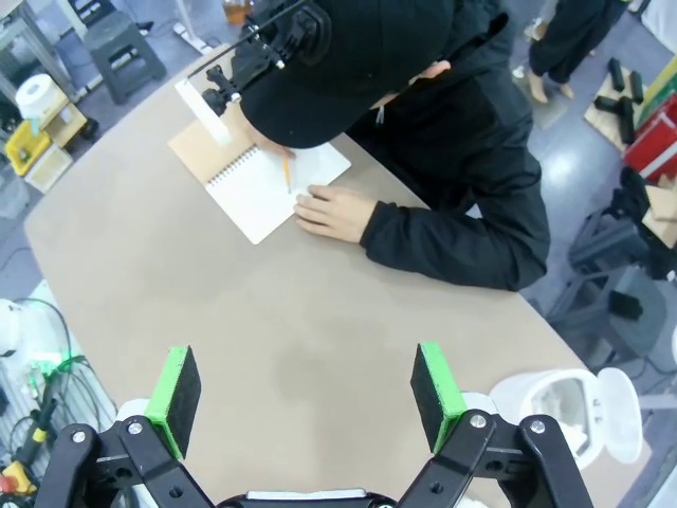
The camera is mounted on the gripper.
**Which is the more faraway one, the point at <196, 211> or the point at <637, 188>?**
point at <637, 188>

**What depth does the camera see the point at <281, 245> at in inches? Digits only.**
23.3

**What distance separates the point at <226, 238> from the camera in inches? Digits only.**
23.5

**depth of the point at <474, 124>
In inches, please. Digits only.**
19.2

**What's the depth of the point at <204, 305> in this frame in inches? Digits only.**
22.4

